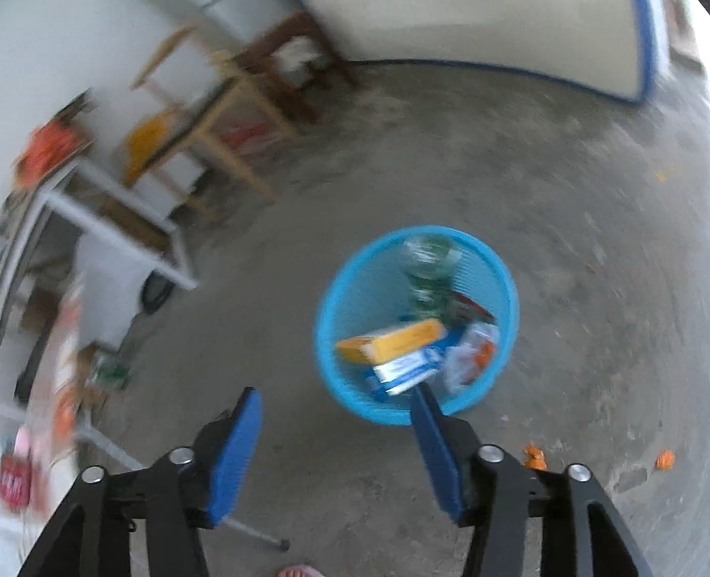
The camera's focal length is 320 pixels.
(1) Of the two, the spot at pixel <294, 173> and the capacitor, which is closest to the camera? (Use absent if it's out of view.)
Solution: absent
(2) Point to a blue-and-white box. (Use absent if it's out of view.)
Solution: <407, 372>
